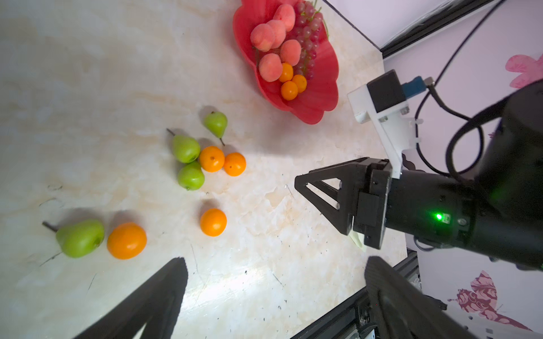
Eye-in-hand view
Query: Could you estimate how far the spot at pixel (x=130, y=175) is from the camera?
1: 12.1 centimeters
2: 21.3 centimeters
Result: 2
Query: How far into the scene is the red flower-shaped bowl at (x=323, y=87), counting from the camera?
1: 19.7 centimeters
2: 9.5 centimeters
3: 40.6 centimeters
Result: 3
Query: the spot at pixel (x=310, y=166) further than 20 centimeters from cam
1: No
2: Yes
Result: 2
